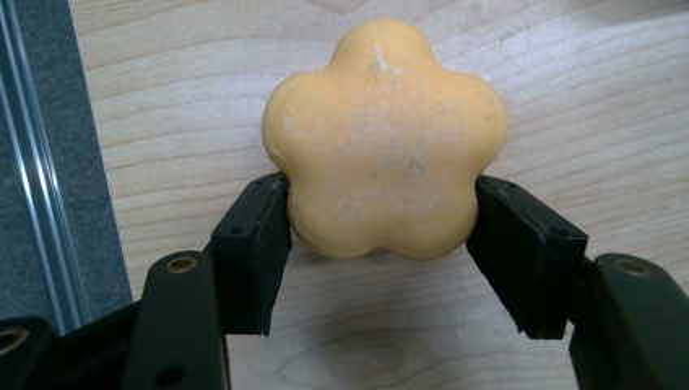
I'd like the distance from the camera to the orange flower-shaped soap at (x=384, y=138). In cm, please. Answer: roughly 7.6 cm
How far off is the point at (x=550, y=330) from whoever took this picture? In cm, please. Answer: roughly 7.6 cm
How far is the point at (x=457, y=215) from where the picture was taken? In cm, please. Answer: roughly 8.0 cm
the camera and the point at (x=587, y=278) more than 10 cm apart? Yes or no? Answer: no
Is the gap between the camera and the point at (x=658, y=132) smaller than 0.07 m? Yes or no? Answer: no
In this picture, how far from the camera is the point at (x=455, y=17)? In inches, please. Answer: roughly 4.5 in
